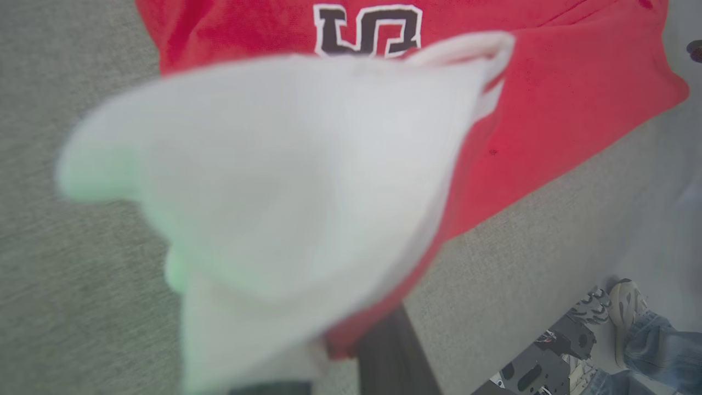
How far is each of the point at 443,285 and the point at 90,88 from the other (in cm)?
18.8

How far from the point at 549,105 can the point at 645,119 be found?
0.119m

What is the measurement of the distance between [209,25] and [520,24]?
7.01 inches

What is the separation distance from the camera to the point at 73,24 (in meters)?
0.100

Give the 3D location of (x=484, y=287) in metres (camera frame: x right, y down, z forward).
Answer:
(0.082, 0.060, 0.161)

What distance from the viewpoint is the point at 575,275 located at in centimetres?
19.1

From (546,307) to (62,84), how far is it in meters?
0.291

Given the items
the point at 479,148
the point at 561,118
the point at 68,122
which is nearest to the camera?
the point at 68,122

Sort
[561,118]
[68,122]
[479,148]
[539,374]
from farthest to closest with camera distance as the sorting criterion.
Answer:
[539,374] > [561,118] > [479,148] > [68,122]

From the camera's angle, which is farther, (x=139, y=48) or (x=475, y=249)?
(x=475, y=249)

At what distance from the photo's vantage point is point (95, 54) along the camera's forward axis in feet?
0.334

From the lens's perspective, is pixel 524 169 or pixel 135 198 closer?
pixel 135 198

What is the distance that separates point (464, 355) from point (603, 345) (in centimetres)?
75.6

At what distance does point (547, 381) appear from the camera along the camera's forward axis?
45.6 cm

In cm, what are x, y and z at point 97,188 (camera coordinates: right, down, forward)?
(-9.6, 0.0, 9.9)

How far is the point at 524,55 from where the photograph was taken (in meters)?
0.161

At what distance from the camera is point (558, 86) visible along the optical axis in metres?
0.173

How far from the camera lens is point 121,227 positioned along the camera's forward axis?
0.333ft

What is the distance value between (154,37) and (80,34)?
2.9 centimetres

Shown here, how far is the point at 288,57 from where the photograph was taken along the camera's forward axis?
118 millimetres

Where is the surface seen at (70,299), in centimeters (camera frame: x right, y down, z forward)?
(-10.5, 4.2, 9.5)

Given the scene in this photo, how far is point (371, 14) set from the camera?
127 mm

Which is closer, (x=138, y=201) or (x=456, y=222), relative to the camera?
(x=138, y=201)
